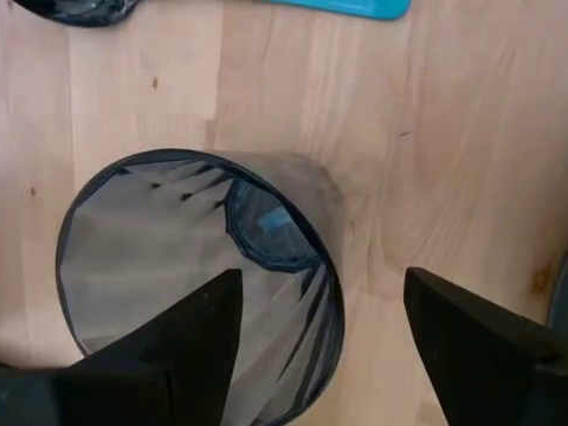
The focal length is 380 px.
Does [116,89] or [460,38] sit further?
[116,89]

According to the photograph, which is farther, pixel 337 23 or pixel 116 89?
pixel 116 89

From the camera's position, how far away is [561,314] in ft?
0.560

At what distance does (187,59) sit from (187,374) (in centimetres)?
18.1

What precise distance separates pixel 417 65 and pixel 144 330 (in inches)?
6.54

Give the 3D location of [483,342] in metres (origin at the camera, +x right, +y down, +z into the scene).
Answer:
(0.036, 0.023, 0.067)

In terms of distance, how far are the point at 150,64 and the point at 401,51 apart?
131 millimetres

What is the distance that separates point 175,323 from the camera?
0.070 m

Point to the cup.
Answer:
(198, 282)

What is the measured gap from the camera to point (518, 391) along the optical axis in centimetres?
5.8

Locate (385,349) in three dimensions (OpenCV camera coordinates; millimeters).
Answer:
(59, 80, 221)

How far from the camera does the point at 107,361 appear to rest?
58mm

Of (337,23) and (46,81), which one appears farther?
(46,81)

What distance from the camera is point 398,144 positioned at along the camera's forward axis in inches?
7.46

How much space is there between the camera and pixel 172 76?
0.208 meters

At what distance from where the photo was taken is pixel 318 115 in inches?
7.67

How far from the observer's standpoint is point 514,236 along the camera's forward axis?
187 mm

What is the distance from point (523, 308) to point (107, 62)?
26.1cm
